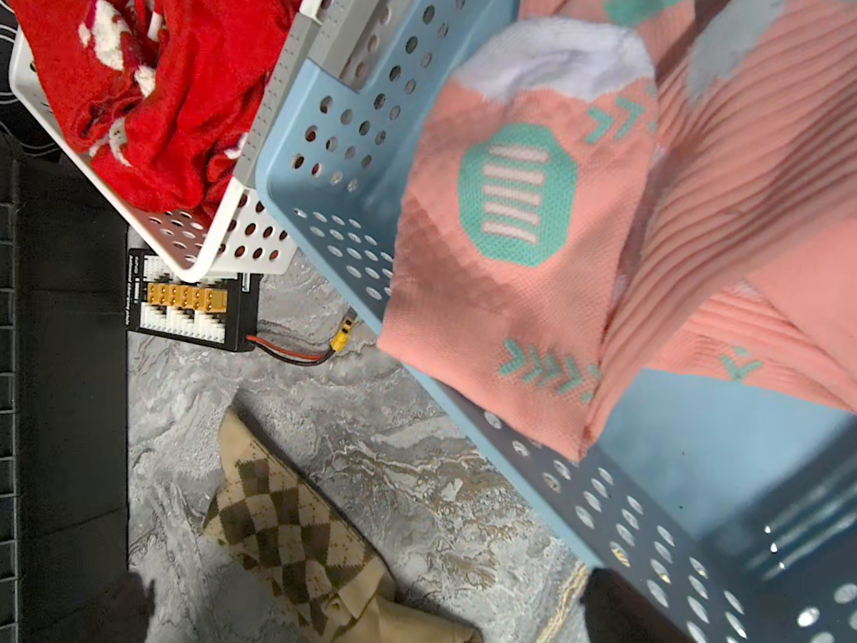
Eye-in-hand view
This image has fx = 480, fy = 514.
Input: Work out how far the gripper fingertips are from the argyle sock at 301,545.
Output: About 24.3 cm
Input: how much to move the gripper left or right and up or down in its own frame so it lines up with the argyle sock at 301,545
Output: Left 4.9 cm; down 17.4 cm
